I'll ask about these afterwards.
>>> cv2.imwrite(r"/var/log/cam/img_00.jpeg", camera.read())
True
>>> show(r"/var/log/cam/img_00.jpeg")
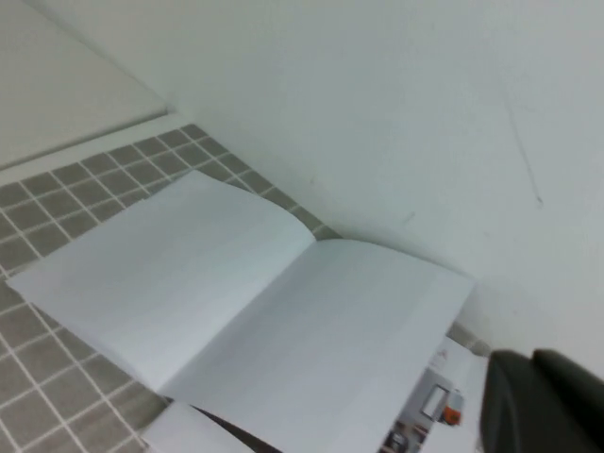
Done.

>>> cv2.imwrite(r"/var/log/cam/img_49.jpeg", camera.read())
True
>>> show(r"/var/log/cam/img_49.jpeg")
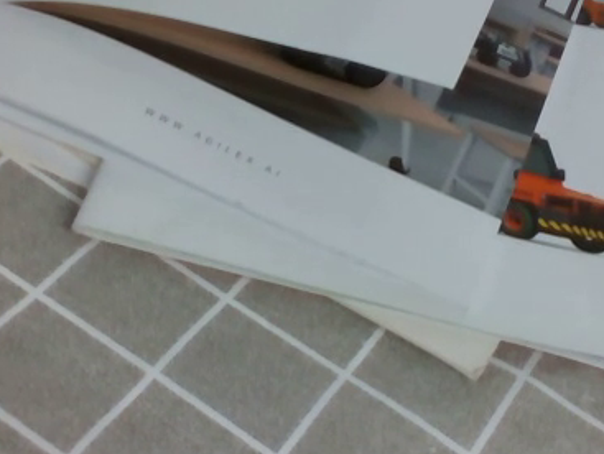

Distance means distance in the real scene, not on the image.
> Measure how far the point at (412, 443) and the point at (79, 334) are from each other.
11.2 cm
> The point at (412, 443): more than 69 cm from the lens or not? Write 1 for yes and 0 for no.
0
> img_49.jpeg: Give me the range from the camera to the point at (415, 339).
33.8 cm
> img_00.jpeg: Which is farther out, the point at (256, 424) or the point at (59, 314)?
the point at (59, 314)
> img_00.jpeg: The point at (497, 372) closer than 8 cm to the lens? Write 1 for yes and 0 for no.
0
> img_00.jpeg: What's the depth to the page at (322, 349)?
54.2 cm
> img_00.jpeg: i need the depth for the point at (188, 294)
59.6 cm
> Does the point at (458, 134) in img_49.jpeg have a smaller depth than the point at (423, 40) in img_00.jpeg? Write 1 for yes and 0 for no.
1
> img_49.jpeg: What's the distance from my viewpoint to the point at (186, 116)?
36.9 cm
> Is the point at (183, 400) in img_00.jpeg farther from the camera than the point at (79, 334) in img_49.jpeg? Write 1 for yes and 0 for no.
1
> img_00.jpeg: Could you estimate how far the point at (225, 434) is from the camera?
49.9 cm
